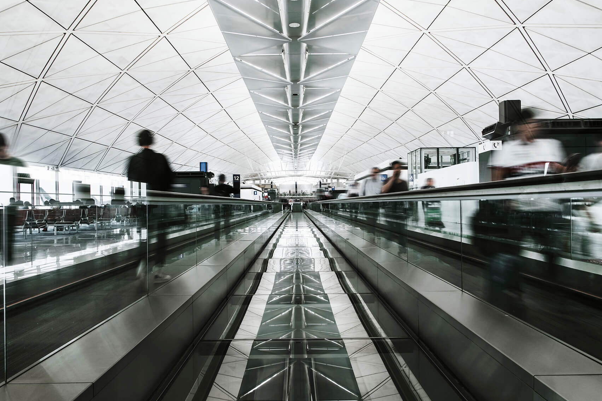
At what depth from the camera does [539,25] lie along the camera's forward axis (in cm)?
1848

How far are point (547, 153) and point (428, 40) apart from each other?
21.6 meters

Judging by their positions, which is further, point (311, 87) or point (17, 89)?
point (311, 87)

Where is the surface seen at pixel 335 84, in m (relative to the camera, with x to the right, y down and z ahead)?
(3.25, -11.02, 31.08)

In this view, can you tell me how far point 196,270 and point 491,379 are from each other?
344 centimetres

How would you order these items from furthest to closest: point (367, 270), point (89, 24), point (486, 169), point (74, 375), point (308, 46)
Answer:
point (308, 46) > point (89, 24) > point (486, 169) > point (367, 270) > point (74, 375)

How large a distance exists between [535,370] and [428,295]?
1398 millimetres

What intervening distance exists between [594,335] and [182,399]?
8.66 ft

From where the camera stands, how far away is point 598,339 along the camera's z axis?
1.90 metres

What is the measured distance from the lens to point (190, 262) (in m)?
4.34

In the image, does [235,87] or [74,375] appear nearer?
[74,375]

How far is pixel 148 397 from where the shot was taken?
7.23ft

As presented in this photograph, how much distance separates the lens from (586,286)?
2010mm

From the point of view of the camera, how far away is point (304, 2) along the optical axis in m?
17.0

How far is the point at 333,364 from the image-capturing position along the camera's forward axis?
2.95m

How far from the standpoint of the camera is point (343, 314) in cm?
425

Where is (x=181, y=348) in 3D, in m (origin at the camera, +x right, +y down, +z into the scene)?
(-1.06, 1.31, 2.89)

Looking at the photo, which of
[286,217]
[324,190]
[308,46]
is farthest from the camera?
[324,190]

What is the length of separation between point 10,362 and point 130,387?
0.64 meters

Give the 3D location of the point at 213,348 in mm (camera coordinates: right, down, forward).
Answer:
(-851, 1432, 3177)

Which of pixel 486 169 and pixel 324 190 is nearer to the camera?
pixel 486 169

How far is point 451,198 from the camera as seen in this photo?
11.4ft

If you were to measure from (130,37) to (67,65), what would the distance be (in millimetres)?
4592
